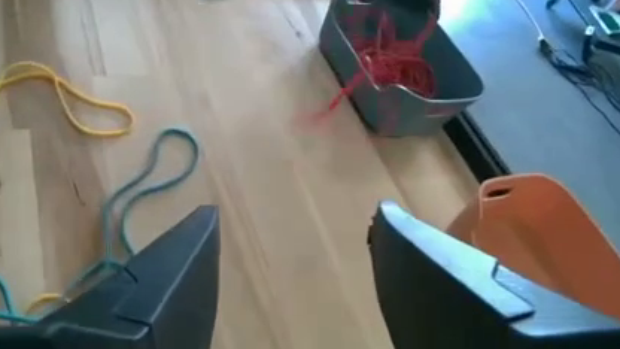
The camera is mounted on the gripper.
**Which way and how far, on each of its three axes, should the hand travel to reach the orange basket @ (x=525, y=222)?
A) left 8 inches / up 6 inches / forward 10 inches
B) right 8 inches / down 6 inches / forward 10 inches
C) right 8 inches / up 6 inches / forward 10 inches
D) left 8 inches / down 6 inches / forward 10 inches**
B) right 8 inches / down 6 inches / forward 10 inches

